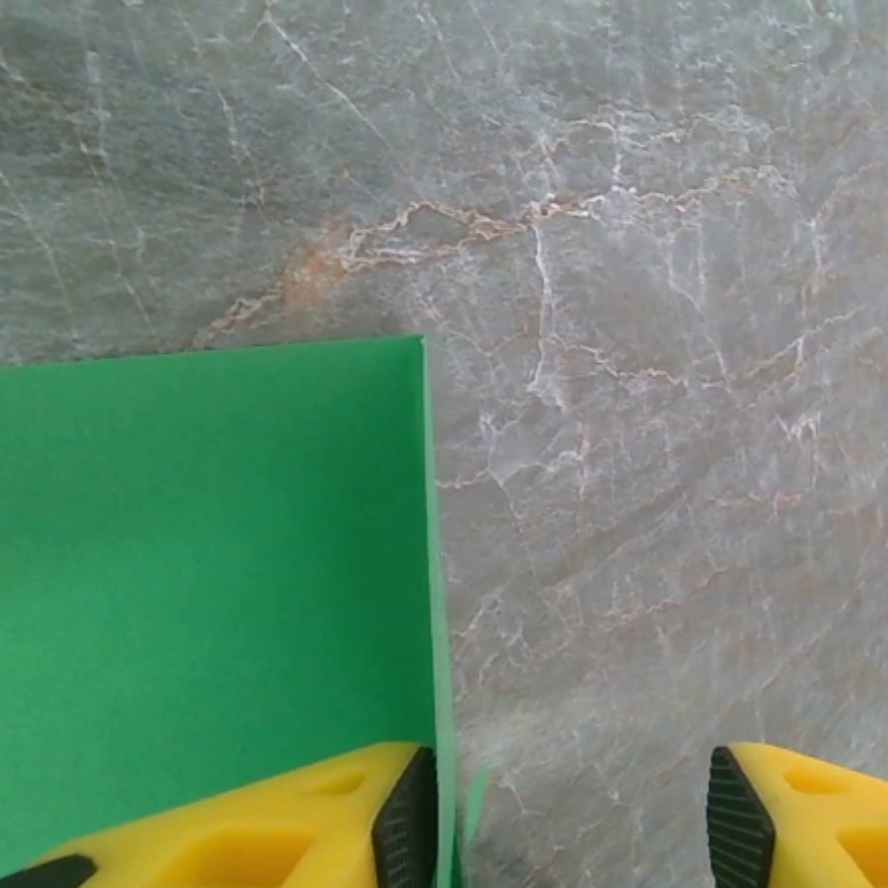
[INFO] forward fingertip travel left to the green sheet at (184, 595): 4.2 cm
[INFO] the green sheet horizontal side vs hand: Left
